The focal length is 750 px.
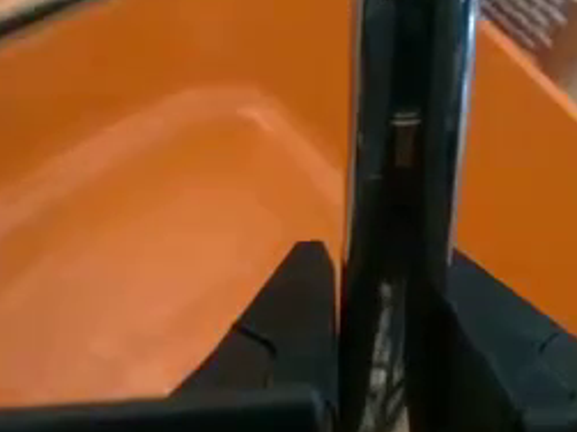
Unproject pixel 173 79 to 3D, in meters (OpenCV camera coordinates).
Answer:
(-0.034, -0.041, 0.219)

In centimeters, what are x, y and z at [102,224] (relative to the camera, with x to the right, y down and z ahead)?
(-5.2, 0.2, 21.1)

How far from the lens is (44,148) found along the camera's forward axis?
20.7 cm

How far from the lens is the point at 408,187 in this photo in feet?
0.25

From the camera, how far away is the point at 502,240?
18.9 centimetres

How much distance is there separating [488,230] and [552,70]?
4.4cm

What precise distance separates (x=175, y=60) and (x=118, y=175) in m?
0.04

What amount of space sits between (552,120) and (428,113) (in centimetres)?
9.7

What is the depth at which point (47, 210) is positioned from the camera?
8.26 inches

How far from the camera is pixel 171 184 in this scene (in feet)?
0.72

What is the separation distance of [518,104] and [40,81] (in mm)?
118

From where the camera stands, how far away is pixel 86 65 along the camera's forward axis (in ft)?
0.64

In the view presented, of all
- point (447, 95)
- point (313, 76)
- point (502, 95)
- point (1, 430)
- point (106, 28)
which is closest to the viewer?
point (1, 430)

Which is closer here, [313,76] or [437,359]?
[437,359]

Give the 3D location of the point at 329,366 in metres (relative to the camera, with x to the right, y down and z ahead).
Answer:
(0.004, 0.014, 0.072)

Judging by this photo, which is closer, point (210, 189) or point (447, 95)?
point (447, 95)

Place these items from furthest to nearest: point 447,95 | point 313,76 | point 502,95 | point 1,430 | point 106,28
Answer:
point 313,76, point 106,28, point 502,95, point 447,95, point 1,430

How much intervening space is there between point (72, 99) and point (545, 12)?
0.12 m

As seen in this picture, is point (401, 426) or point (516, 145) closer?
point (401, 426)

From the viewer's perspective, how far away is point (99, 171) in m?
0.22

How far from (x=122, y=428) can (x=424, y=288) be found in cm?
5.1

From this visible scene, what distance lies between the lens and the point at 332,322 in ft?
0.26

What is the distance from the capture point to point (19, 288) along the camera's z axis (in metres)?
0.20
